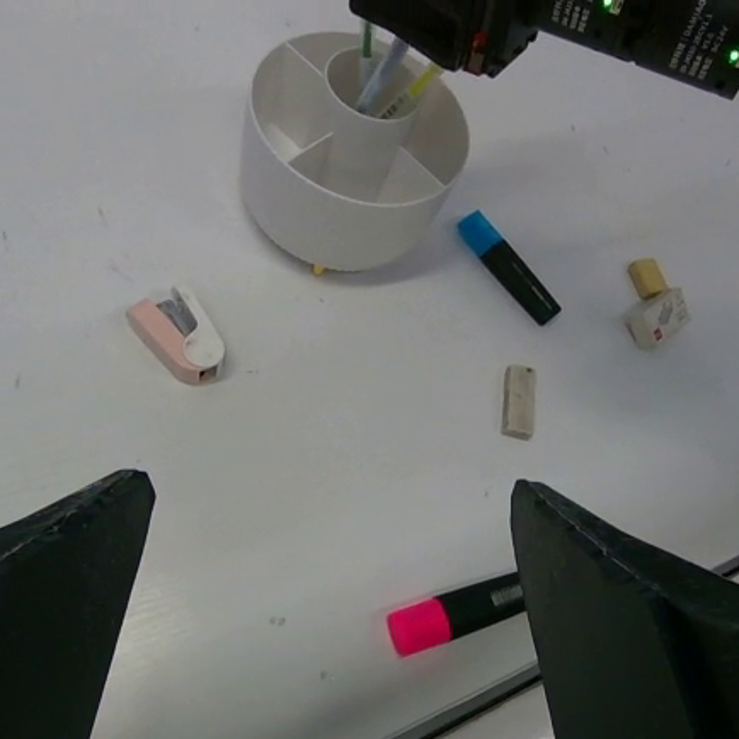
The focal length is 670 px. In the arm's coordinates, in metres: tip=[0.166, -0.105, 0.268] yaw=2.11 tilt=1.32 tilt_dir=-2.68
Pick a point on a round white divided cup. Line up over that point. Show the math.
Round white divided cup: pixel (307, 154)
Where the gripper would land: (218, 627)
Offset right in the picture ≈ 0.021 m
Offset up in the picture ≈ 0.268 m
Picture right, in the arm's axes = (cos(yaw), sin(yaw)) = (cos(2.11), sin(2.11)) = (-0.513, 0.858)
Picture up, in the arm's axes = (-sin(yaw), cos(yaw)) = (-0.858, -0.513)
Move = offset right × picture right + offset up × picture up = 0.021 × (-0.513, 0.858) + 0.268 × (-0.858, -0.513) = (-0.241, -0.119) m
Target = tip + move = (0.166, -0.105) + (-0.241, -0.119) = (-0.075, -0.224) m
Distance to move = √((-0.241)² + (-0.119)²) = 0.269 m
Lined up before moving (within 0.02 m)? 0.269 ≥ 0.02, so no
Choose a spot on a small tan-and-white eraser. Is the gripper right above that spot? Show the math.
Small tan-and-white eraser: pixel (518, 409)
Where the gripper would land: (218, 627)
Offset right in the picture ≈ 0.198 m
Offset up in the picture ≈ 0.157 m
Picture right, in the arm's axes = (cos(yaw), sin(yaw)) = (cos(2.11), sin(2.11)) = (-0.513, 0.858)
Picture up, in the arm's axes = (-sin(yaw), cos(yaw)) = (-0.858, -0.513)
Move = offset right × picture right + offset up × picture up = 0.198 × (-0.513, 0.858) + 0.157 × (-0.858, -0.513) = (-0.236, 0.089) m
Target = tip + move = (0.166, -0.105) + (-0.236, 0.089) = (-0.070, -0.016) m
Distance to move = √((-0.236)² + 0.089²) = 0.252 m
Lined up (within 0.02 m)? 0.252 ≥ 0.02, so no
